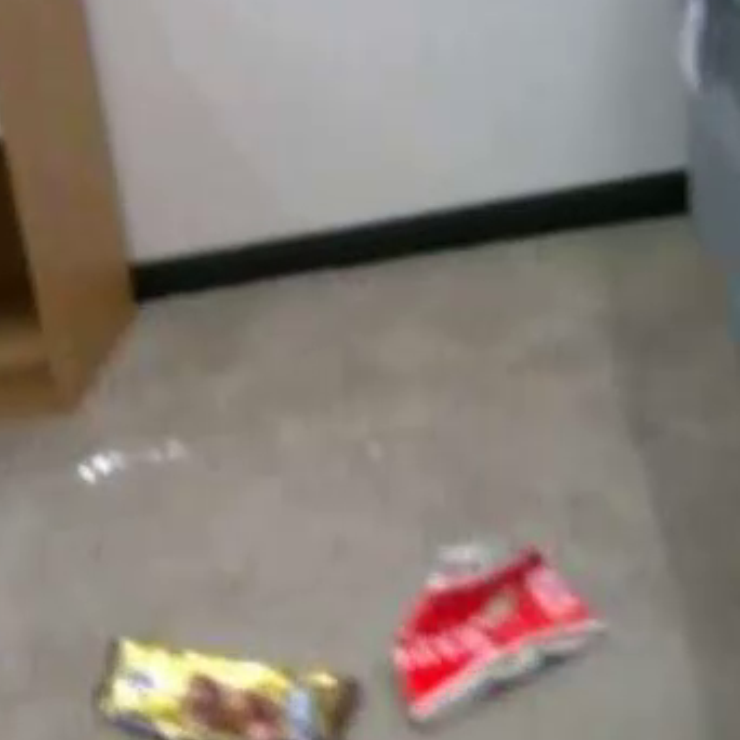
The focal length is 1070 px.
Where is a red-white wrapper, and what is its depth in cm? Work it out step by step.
Position in the image: (492, 628)
Endpoints: (392, 658), (563, 579)
Size in the image = sqrt((563 - 392)^2 + (658 - 579)^2) = 188 px
Real size: about 15.1 cm
Depth = focal length * real size / size in the image = 1070 * 15.1 / 188 = 85.9 cm
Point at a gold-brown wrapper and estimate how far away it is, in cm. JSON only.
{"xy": [228, 702], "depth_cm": 81.6}
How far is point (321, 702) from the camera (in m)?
0.796
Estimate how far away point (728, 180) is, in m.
1.015
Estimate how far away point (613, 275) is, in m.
1.359
